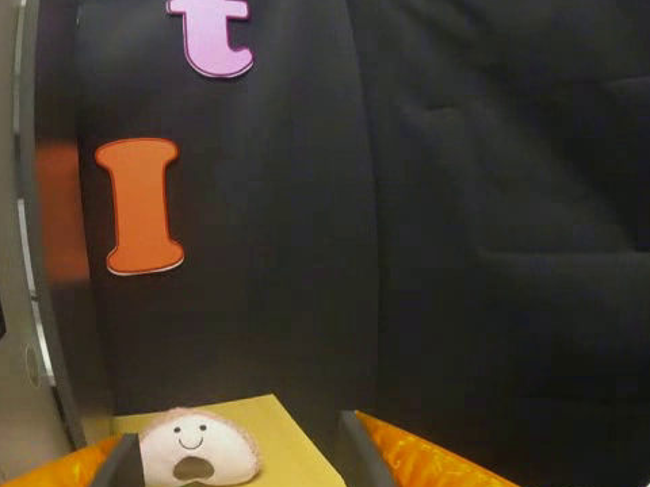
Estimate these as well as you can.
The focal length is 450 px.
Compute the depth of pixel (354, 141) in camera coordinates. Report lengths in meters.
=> 1.058
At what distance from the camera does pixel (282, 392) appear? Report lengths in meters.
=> 1.046
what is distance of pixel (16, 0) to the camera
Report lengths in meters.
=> 0.293
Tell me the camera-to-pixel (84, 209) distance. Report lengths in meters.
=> 0.809
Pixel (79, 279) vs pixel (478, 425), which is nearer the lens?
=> pixel (79, 279)
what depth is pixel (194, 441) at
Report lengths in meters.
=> 0.605
